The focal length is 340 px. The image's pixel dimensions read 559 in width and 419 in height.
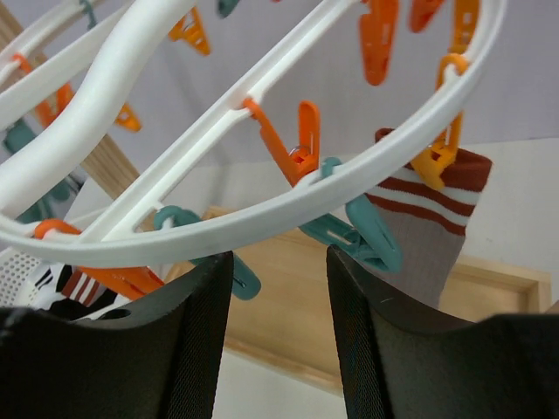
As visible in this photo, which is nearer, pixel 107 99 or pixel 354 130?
pixel 107 99

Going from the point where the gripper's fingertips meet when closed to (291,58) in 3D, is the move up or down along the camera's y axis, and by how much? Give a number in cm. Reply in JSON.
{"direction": "up", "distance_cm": 9.6}

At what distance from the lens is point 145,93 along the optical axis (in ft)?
2.19

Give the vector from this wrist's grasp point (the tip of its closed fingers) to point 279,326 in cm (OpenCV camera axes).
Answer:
(-0.4, 16.9, 40.6)

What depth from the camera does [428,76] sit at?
1.902 ft

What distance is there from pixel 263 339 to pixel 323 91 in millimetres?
446

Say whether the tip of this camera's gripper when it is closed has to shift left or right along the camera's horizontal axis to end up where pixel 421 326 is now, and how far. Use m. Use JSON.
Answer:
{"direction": "right", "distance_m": 0.028}

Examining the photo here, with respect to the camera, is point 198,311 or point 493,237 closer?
point 198,311

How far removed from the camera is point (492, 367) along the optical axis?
0.125 feet

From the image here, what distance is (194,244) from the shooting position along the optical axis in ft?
0.43

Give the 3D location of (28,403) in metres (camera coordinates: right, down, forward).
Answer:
(-0.027, 0.020, 0.036)

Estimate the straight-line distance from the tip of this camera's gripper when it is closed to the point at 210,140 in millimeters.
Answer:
67

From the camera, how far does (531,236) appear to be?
0.55m

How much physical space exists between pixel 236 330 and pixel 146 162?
1.614 ft

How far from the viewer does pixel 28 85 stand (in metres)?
0.19

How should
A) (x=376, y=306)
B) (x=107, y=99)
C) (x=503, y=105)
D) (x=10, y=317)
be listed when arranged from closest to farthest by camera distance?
1. (x=10, y=317)
2. (x=376, y=306)
3. (x=107, y=99)
4. (x=503, y=105)

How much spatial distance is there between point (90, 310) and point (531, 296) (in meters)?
0.73

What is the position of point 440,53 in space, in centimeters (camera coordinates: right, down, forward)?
(25.4, -25.6, 54.6)

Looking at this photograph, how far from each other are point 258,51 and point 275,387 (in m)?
0.54

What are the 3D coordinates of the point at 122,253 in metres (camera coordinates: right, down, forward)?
(-0.065, 0.017, 0.138)

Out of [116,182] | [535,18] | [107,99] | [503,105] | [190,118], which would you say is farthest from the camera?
[190,118]

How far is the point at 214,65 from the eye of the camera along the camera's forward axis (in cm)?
60.2

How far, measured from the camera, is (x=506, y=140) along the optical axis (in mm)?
669

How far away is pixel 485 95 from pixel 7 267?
98.6 cm

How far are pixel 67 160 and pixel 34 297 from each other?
699mm

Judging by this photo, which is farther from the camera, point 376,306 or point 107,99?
point 107,99

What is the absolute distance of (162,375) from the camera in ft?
0.21
